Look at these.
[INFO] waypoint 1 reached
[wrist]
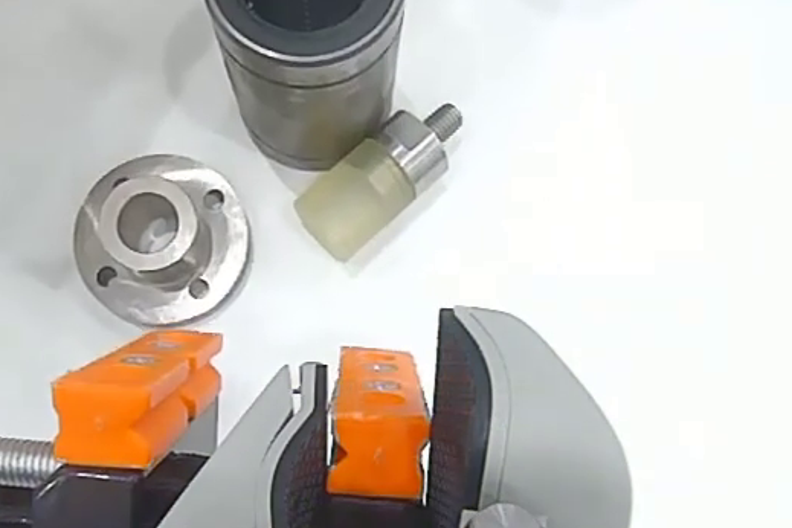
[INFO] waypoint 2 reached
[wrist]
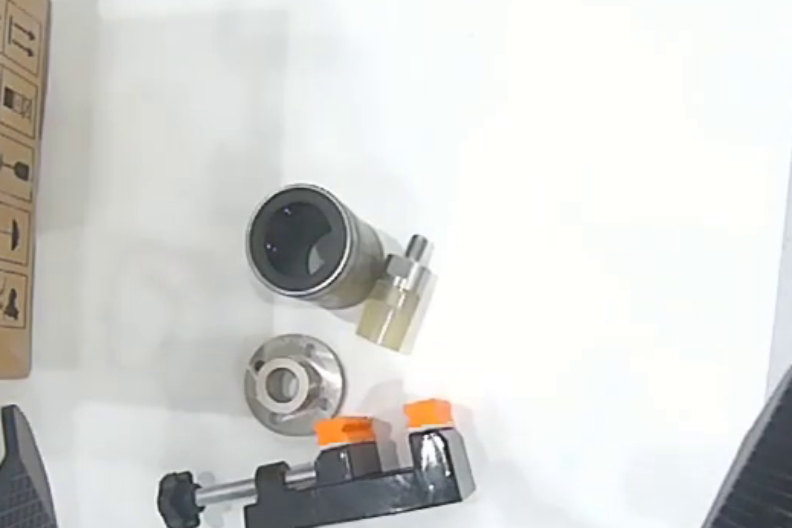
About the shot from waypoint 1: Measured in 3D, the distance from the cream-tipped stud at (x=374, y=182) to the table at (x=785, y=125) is 0.154 m.
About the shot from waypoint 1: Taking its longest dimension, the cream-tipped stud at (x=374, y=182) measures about 0.063 m.
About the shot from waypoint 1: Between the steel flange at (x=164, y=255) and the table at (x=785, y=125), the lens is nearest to the steel flange.
